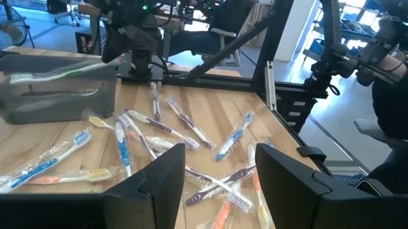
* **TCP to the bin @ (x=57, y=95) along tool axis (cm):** 26.1
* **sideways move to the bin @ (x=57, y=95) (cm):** 27.7 left
